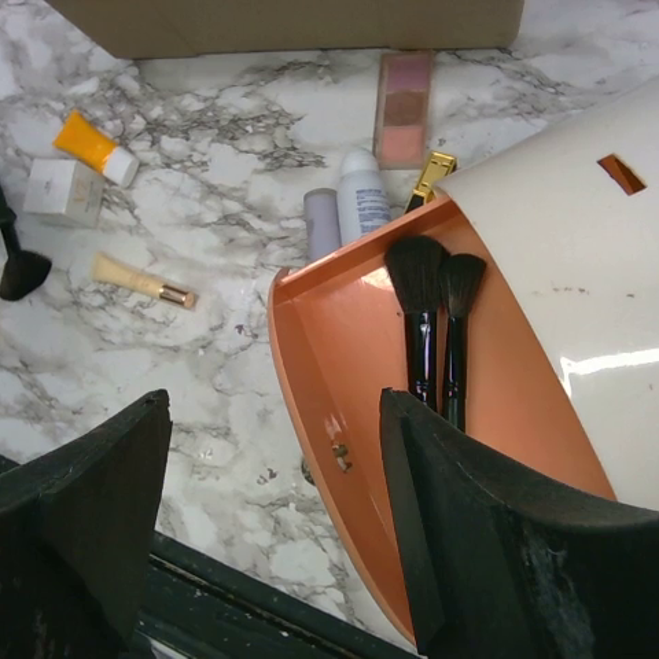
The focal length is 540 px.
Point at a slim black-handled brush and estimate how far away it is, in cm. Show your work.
Pixel: (413, 260)
Edge pixels: (407, 379), (418, 236)
Size in pixels = √((418 − 407)² + (379 − 236)²) = 143 px
Real size ≈ 7.2 cm
Distance = focal length × real size ÷ size in pixels = 540 × 7.2 ÷ 143 = 27.2 cm
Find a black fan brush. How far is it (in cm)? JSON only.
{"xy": [26, 268], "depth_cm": 57.8}
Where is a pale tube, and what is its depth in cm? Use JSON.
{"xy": [109, 271], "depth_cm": 55.0}
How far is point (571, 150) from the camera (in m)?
0.218
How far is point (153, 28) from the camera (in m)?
0.501
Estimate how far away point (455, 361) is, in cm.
26.4
